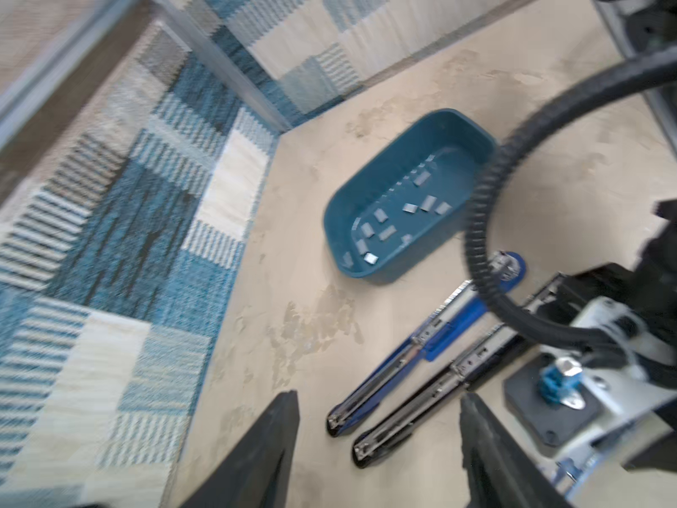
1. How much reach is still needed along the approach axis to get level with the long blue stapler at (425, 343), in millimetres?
Roughly 175 mm.
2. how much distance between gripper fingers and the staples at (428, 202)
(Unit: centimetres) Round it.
Roughly 35 cm.
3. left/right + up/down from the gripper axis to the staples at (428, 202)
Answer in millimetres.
82 mm right, then 48 mm down.
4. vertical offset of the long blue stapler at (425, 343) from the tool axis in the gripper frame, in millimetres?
146 mm down.
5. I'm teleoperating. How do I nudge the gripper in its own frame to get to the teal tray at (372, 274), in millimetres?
1 mm left, then 99 mm down, then 236 mm forward.
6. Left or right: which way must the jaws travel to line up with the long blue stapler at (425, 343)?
Right.
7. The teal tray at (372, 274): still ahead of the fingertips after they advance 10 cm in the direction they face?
Yep.
